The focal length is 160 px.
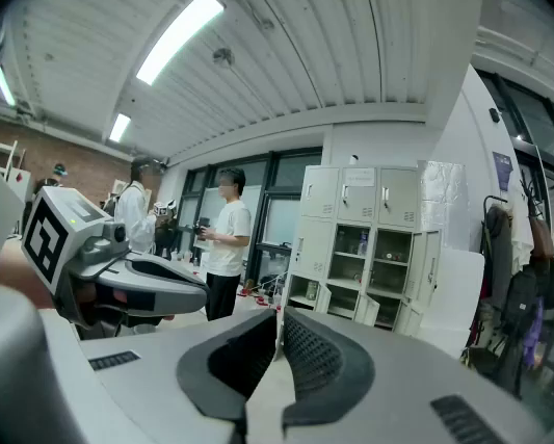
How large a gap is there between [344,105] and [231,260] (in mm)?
2197

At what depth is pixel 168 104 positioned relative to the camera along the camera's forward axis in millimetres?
2029

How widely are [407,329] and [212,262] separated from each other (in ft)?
4.735

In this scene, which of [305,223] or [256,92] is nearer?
[305,223]

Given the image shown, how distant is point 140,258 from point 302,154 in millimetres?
2513

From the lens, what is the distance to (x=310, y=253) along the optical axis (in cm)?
119.7

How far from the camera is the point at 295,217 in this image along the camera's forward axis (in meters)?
2.213

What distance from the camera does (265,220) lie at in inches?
96.61

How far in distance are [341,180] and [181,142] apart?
3.790m

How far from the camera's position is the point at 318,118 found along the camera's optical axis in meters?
1.837

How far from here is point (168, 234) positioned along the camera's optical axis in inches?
98.52

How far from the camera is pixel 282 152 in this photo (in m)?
2.509

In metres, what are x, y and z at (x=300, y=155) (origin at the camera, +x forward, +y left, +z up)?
(2.375, -0.373, 1.052)

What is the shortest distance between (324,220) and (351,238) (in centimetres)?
41.8

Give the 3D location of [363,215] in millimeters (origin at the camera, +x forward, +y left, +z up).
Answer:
(1050, -621, 50)

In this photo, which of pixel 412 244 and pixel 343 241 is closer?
pixel 412 244

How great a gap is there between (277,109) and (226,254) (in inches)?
83.53

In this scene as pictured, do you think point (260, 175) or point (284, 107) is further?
point (260, 175)

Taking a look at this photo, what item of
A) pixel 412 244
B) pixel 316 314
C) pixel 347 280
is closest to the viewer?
pixel 316 314

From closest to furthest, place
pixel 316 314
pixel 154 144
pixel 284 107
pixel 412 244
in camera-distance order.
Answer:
1. pixel 316 314
2. pixel 412 244
3. pixel 284 107
4. pixel 154 144

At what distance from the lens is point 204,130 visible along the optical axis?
272.4cm

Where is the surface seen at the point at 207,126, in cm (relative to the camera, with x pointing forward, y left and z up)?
(259.5, 130.4, 180.6)

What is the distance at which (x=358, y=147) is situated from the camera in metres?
1.598
